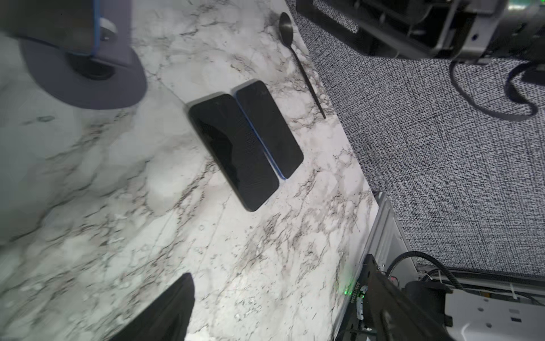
How far is the surface at x=341, y=110 away from the surface at x=82, y=279? Measure in cm. A rough figure will do. Leave out the unit.
57
How far is the surface at x=344, y=232 away from the surface at x=218, y=52? Measure in cm. A rough figure will do. Leave out the unit.
38
How far is the surface at x=299, y=160 away from the surface at x=229, y=269? Measure in cm. A rough figure will do. Leave out the unit.
19
